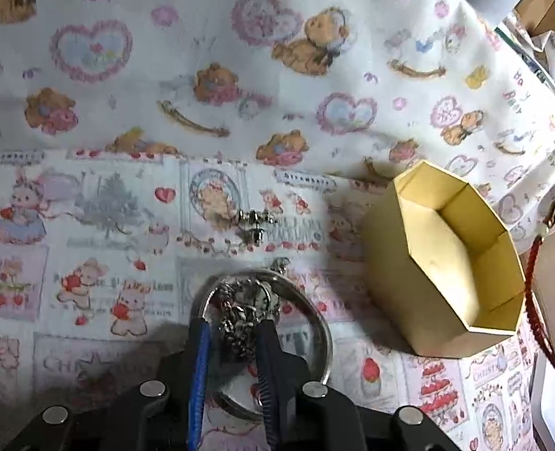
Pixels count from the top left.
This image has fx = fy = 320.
In this image, the depth of the spot at column 143, row 107 is roughly 140 mm.
The camera is separated from the spot at column 141, row 334 by 113 mm.
Seen from the camera, the spot at column 32, row 223 lies at a depth of 114 mm.
The depth of the spot at column 195, row 197 is 159 mm.
